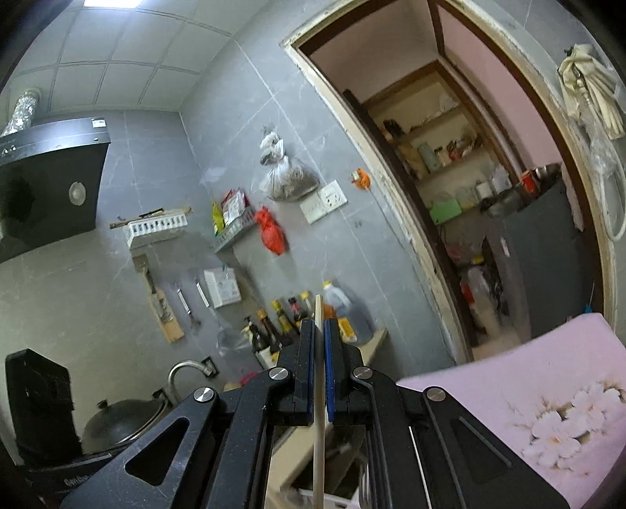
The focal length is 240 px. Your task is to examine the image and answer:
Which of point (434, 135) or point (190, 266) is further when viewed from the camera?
point (434, 135)

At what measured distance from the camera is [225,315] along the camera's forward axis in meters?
0.958

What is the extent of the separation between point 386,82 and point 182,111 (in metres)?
1.613

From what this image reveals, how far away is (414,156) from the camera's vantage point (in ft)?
5.622

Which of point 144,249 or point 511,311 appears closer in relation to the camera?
point 144,249

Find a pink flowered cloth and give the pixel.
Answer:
(548,392)

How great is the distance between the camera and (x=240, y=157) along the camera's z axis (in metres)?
0.962

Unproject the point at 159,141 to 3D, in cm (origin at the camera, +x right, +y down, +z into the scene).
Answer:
(-82.8, -65.0, 96.2)

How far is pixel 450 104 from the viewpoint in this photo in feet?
4.551

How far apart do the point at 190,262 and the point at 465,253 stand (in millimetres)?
1850

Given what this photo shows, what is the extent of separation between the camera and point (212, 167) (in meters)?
1.070

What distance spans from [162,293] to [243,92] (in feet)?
3.070

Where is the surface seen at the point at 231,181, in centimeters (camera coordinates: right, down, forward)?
(-38.7, -38.2, 102.6)

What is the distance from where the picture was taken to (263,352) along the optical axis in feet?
2.862

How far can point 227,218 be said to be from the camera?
3.110 ft

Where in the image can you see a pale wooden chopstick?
[318,439]

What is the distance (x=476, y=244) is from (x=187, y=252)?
196.0 centimetres

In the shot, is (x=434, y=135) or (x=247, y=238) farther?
(x=434, y=135)

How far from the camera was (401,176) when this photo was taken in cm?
139.5
